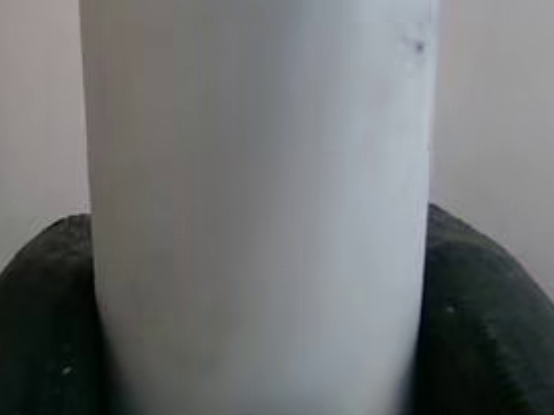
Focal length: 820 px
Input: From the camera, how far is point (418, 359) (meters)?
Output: Roughly 0.077 meters from the viewpoint.
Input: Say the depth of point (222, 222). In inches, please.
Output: Maybe 2.5 inches.
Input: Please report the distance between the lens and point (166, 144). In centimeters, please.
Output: 6.2 centimeters.
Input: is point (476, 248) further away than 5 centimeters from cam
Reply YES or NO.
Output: YES
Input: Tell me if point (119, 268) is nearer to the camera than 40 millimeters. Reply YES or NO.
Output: NO
